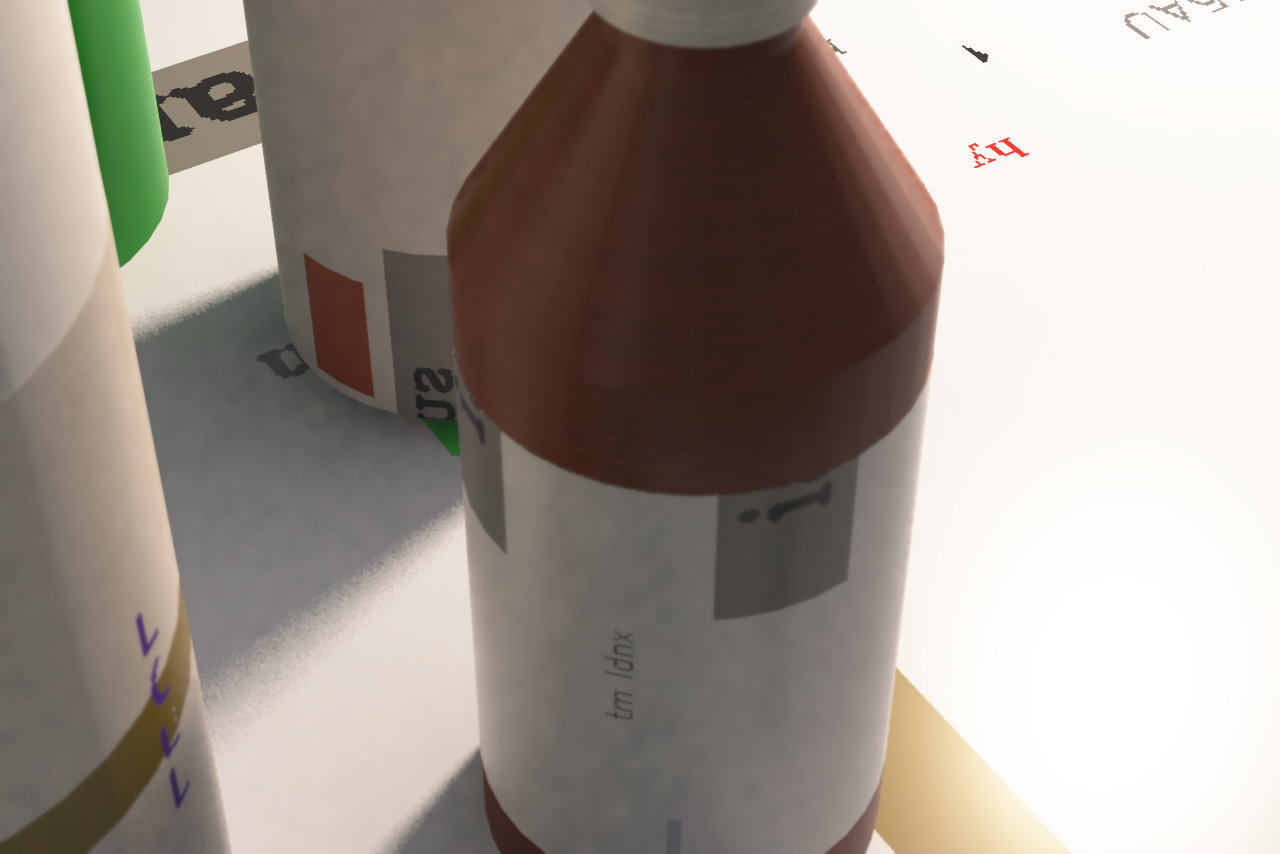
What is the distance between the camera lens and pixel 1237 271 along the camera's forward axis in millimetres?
498

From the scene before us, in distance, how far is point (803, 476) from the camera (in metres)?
0.303

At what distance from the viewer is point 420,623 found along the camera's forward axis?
1.388 feet

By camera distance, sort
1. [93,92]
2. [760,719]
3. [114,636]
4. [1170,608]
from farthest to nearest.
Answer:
1. [93,92]
2. [1170,608]
3. [760,719]
4. [114,636]

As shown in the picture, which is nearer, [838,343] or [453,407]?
[838,343]

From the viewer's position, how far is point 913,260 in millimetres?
302

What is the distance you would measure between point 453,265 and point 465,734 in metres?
0.122

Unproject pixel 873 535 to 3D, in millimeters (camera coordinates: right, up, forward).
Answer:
(32, -15, 322)

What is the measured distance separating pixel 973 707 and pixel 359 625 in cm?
11.2

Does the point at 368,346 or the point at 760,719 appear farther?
the point at 368,346

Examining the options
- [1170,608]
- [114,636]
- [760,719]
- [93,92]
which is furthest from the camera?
[93,92]

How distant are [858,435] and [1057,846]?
0.379 feet

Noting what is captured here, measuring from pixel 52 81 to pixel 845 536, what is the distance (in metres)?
0.130

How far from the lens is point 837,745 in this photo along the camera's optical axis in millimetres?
350

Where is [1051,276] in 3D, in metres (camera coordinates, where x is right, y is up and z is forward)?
(0.088, 0.032, 0.496)

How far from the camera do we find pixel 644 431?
294 millimetres

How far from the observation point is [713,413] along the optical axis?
29.1cm

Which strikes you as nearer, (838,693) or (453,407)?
(838,693)

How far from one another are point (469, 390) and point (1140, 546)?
6.78 inches

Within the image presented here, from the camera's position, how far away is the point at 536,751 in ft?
1.152

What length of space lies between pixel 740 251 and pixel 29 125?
0.305 ft

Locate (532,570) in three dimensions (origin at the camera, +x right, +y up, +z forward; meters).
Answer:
(-0.015, -0.020, 0.323)

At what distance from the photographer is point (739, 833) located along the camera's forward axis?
13.86 inches
